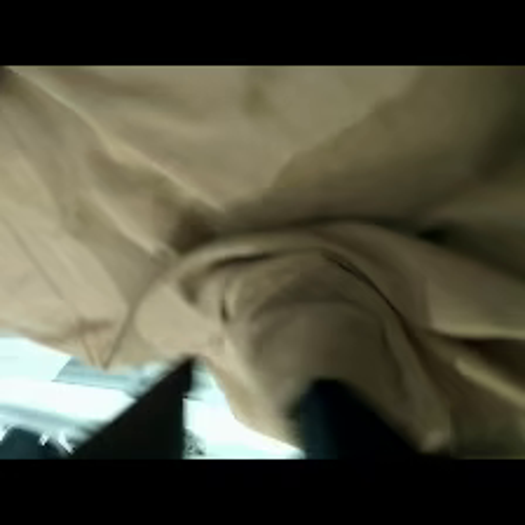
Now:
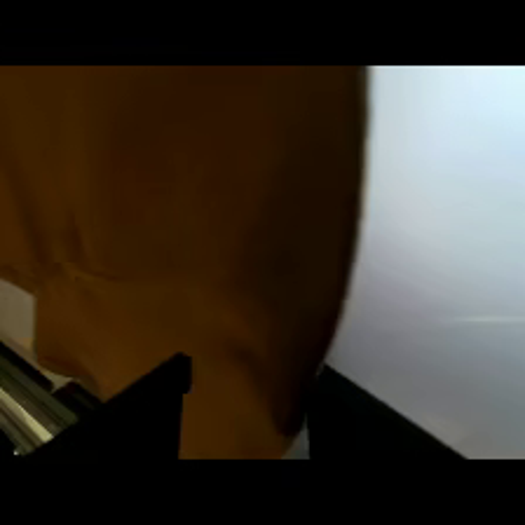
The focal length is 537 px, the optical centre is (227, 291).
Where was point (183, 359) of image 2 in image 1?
on the gripper
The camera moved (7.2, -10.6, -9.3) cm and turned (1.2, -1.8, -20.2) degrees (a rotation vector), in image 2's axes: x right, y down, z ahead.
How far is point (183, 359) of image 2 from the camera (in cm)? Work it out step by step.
In image 1: it moves with the camera, so can't triangulate
Depth by eye ≈ 15.7 cm
